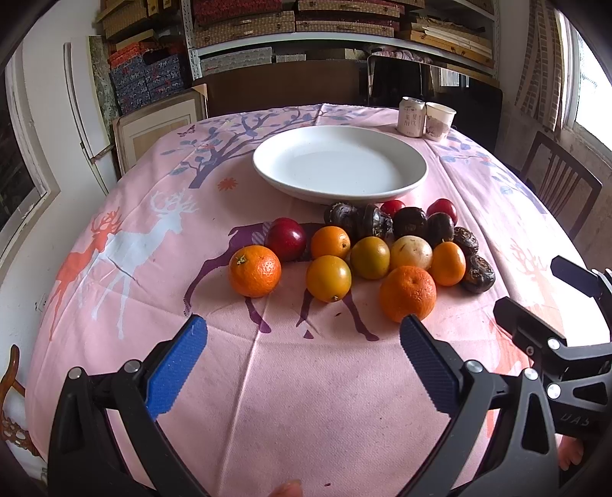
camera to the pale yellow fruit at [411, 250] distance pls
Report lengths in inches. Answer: 7.5 inches.
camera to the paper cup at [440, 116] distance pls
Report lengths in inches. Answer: 15.3 inches.
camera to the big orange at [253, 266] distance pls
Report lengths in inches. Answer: 7.2 inches.
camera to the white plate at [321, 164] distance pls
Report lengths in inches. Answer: 13.6 inches.
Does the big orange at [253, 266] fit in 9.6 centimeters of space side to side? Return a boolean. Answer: True
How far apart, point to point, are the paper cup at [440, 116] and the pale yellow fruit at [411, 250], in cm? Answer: 41.3 centimeters.
